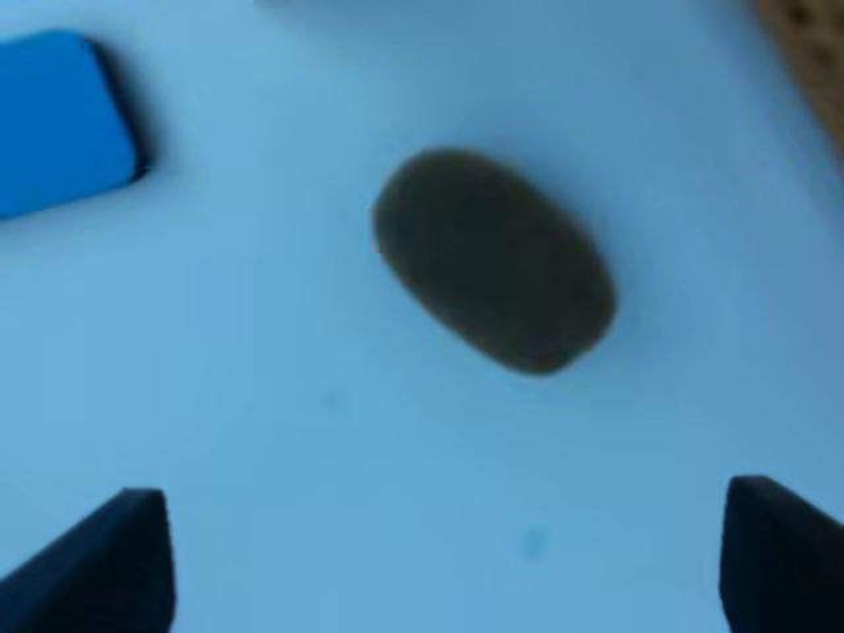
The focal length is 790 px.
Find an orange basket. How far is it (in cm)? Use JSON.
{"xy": [805, 54], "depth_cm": 27.4}
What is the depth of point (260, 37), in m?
0.263
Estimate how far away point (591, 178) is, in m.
0.284
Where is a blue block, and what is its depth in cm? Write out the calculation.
Pixel: (60, 120)
Opposite edges: (37, 34), (80, 198)
Apparent size = √((80 - 37)² + (198 - 34)²) = 170 px
Physical size ≈ 5.1 cm
Distance from the camera = focal length × physical size / apparent size = 790 × 5.1 / 170 = 23.7 cm
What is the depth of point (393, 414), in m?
0.303
